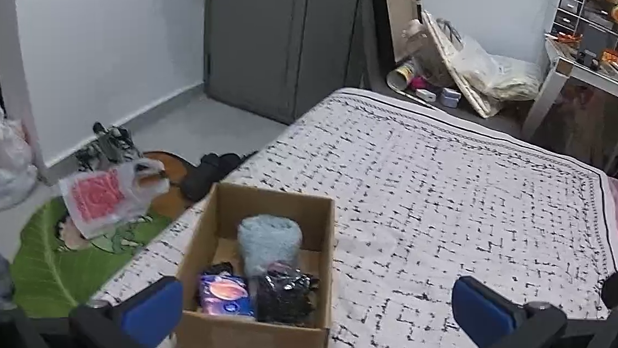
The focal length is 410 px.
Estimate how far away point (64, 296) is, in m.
0.91
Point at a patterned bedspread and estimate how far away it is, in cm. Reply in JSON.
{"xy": [435, 200], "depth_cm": 68.6}
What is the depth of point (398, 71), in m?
1.15
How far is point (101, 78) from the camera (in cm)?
134.4
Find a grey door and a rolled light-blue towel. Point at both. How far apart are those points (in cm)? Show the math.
Grey door: pixel (281, 7), depth ≈ 156.9 cm
Rolled light-blue towel: pixel (270, 242), depth ≈ 46.9 cm
Offset in the image plane ≈ 78.4 cm
Depth offset = 156.9 − 46.9 = 110.0 cm
Total distance = √(offset in the image plane² + depth offset²) = √(78.4² + 110.0²) = 135.1 cm
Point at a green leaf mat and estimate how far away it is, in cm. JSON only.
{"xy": [65, 256], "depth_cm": 102.5}
